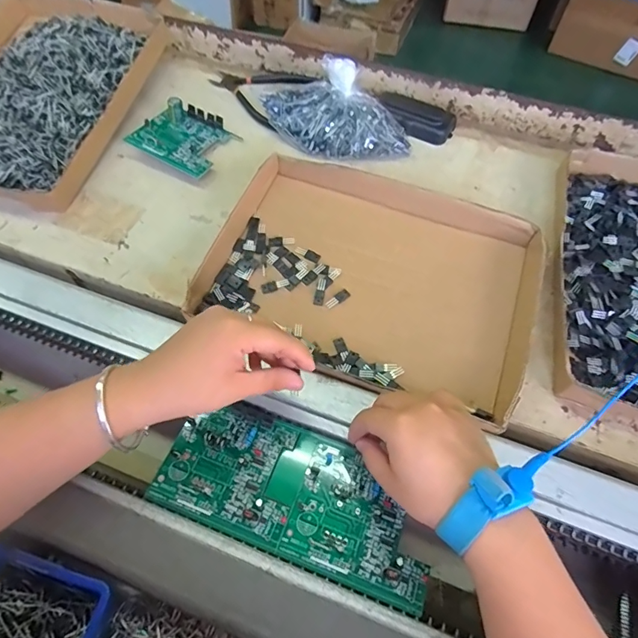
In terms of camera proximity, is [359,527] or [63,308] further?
[63,308]

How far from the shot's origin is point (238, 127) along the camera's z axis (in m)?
0.58

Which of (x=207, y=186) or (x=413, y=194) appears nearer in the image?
(x=413, y=194)

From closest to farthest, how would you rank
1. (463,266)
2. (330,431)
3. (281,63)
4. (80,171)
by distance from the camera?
(330,431) < (463,266) < (80,171) < (281,63)

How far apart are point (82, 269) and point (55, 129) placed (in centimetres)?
20.5

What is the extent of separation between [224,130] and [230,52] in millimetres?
171

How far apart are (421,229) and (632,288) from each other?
21.5 centimetres

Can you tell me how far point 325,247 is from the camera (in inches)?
18.61

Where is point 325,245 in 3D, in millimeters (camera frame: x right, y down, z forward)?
(8, -81, 473)

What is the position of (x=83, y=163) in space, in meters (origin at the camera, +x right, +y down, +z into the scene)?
(-0.283, -0.187, 0.520)

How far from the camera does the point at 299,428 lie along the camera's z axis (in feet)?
1.23

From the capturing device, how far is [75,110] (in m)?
0.55

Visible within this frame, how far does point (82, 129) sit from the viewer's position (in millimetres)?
538

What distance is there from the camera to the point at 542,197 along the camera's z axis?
52.5 centimetres

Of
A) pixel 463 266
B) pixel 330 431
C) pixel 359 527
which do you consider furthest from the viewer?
pixel 463 266

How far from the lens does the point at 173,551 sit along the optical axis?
30.9 cm

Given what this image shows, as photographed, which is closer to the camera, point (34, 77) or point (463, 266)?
point (463, 266)

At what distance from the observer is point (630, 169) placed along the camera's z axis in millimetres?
518

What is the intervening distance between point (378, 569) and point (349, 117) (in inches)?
19.02

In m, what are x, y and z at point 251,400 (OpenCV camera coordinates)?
(-0.059, 0.071, 0.377)

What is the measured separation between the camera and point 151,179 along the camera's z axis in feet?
1.74

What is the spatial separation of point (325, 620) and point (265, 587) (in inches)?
1.79

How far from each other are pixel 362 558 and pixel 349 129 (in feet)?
1.52
